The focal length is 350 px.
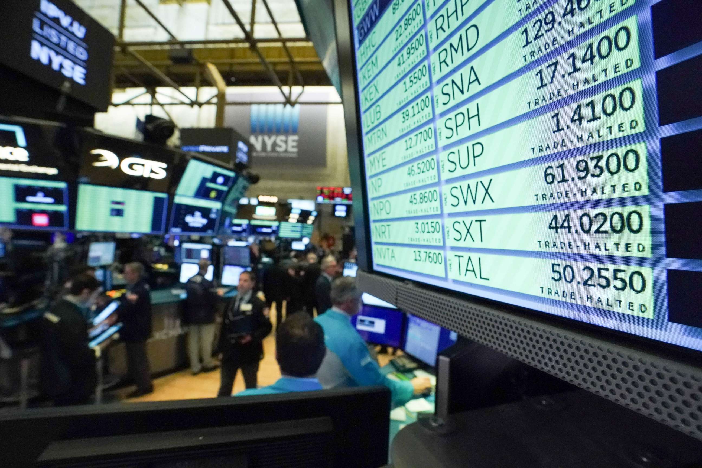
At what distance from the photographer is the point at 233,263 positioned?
7.36 metres

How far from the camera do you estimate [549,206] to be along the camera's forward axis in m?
0.61

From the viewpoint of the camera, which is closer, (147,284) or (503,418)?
(503,418)

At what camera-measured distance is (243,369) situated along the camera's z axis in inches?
157

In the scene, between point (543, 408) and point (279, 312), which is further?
point (279, 312)

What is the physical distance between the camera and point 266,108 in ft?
43.7

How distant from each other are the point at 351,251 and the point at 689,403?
11282 millimetres

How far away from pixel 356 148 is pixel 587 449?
1.14 metres

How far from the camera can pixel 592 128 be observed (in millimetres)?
536

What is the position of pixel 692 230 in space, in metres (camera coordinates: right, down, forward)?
(0.41, 0.00, 0.42)

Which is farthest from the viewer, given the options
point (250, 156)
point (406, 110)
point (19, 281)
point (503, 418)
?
point (250, 156)

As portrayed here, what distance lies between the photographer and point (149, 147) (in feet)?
11.5

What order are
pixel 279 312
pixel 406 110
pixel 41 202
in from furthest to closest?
pixel 279 312
pixel 41 202
pixel 406 110

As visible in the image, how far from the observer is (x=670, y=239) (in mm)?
444

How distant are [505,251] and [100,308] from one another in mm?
5269

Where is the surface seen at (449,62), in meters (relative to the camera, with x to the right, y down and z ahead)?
(0.23, -0.41, 0.83)

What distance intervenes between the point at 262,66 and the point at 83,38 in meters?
8.67

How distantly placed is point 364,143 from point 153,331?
5.15m

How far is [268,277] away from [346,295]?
16.5ft

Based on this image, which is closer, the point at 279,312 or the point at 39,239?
the point at 39,239

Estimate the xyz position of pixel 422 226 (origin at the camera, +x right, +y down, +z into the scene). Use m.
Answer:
(0.21, -0.02, 1.02)

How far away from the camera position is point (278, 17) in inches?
375

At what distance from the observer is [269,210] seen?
10.0 metres
